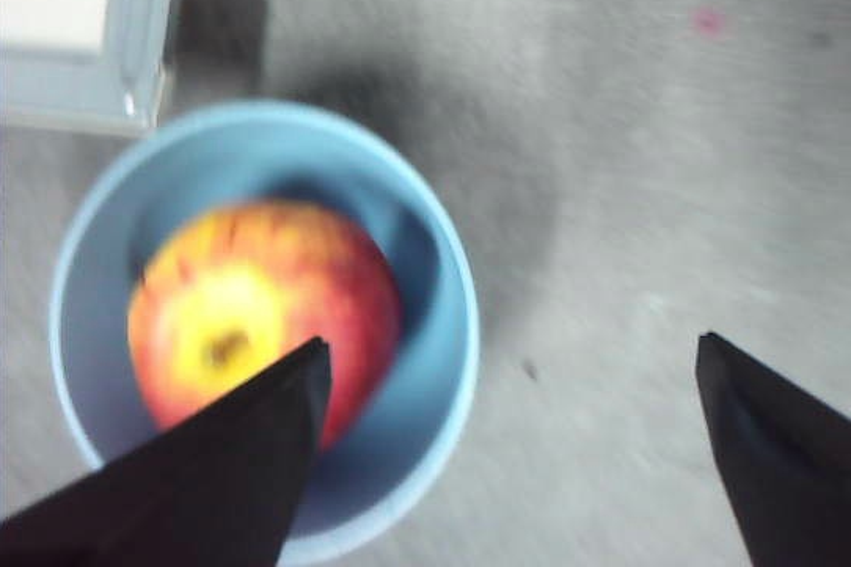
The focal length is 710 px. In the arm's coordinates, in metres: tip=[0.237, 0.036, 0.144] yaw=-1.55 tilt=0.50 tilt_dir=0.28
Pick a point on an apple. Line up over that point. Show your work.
Apple: pixel (256, 292)
Spot straight below the gripper: (559, 313)
Gap right in the image ~ -0.075 m
Gap up in the image ~ 0.008 m
Image right, in the arm's axes = (cos(yaw), sin(yaw)) = (cos(-1.55), sin(-1.55)) = (0.021, -1.000)
Image up, in the arm's axes = (-sin(yaw), cos(yaw)) = (1.000, 0.021)
Move = gap right * image right + gap up * image up = -0.075 * (0.021, -1.000) + 0.008 * (1.000, 0.021) = (0.006, 0.075) m
Target = tip + move = (0.237, 0.036) + (0.006, 0.075) = (0.243, 0.111) m
Length of the move = sqrt(0.006**2 + 0.075**2) = 0.075 m
Lined up before the move (within 0.02 m)? 0.075 >= 0.02, so no
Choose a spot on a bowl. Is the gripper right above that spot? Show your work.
Bowl: pixel (438, 269)
Spot straight below the gripper: (559, 313)
Gap right in the image ~ -0.038 m
Gap up in the image ~ 0.014 m
Image right, in the arm's axes = (cos(yaw), sin(yaw)) = (cos(-1.55), sin(-1.55)) = (0.021, -1.000)
Image up, in the arm's axes = (-sin(yaw), cos(yaw)) = (1.000, 0.021)
Move = gap right * image right + gap up * image up = -0.038 * (0.021, -1.000) + 0.014 * (1.000, 0.021) = (0.013, 0.038) m
Target = tip + move = (0.237, 0.036) + (0.013, 0.038) = (0.250, 0.074) m
Length of the move = sqrt(0.013**2 + 0.038**2) = 0.040 m
Lined up (within 0.02 m)? 0.040 >= 0.02, so no
